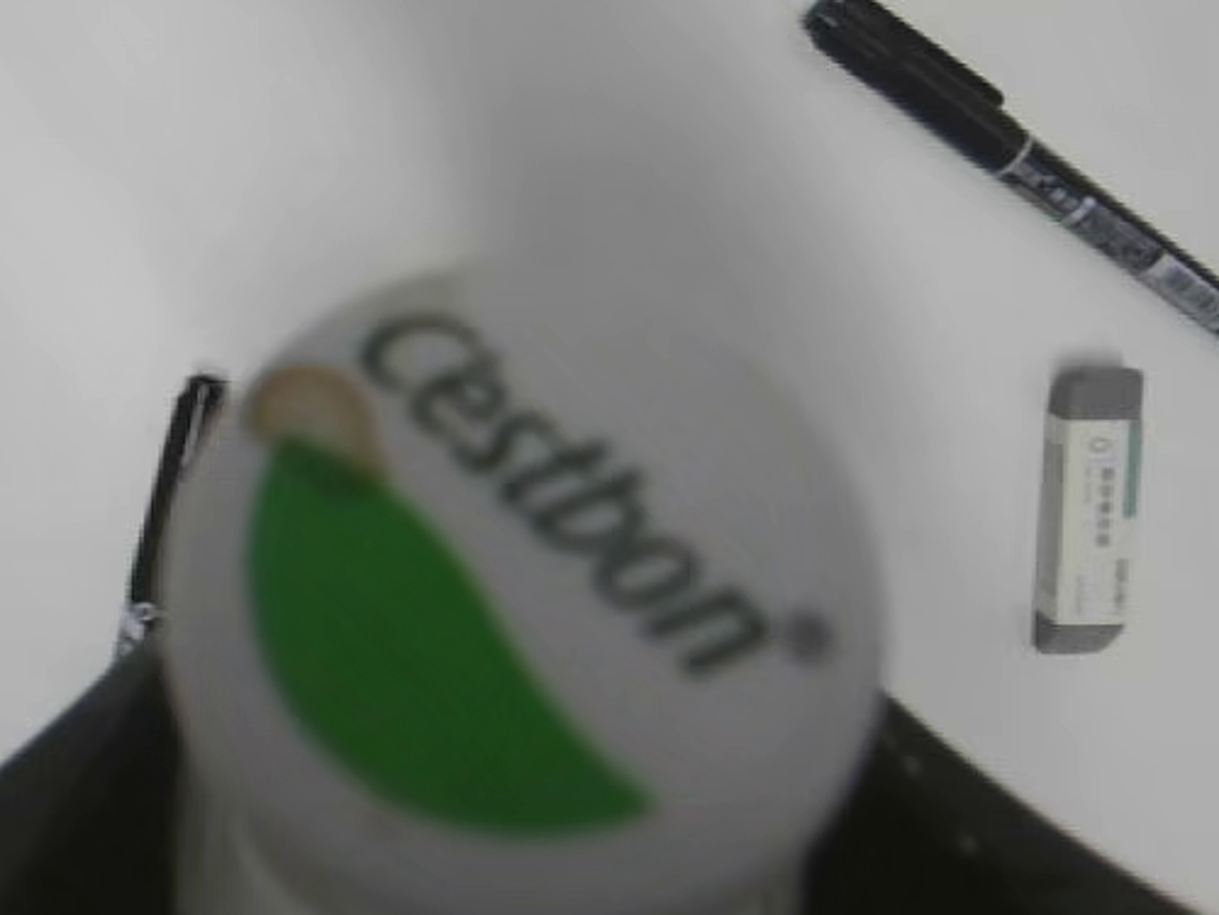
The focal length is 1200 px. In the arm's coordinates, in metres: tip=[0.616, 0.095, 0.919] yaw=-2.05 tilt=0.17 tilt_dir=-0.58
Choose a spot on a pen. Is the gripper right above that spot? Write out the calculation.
Pen: pixel (920, 76)
Spot straight below the gripper: (462, 437)
Error right in the picture ≈ 0.089 m
Error up in the picture ≈ 0.074 m
Picture right, in the arm's axes = (cos(yaw), sin(yaw)) = (cos(-2.05), sin(-2.05)) = (-0.461, -0.887)
Picture up, in the arm's axes = (-sin(yaw), cos(yaw)) = (0.887, -0.461)
Move = error right · picture right + error up · picture up = 0.089 · (-0.461, -0.887) + 0.074 · (0.887, -0.461) = (0.025, -0.113) m
Goal = tip + move = (0.616, 0.095) + (0.025, -0.113) = (0.641, -0.018) m
Distance to move = √(0.025² + (-0.113)²) = 0.116 m
Lined up (within 0.02 m)? 0.116 ≥ 0.02, so no
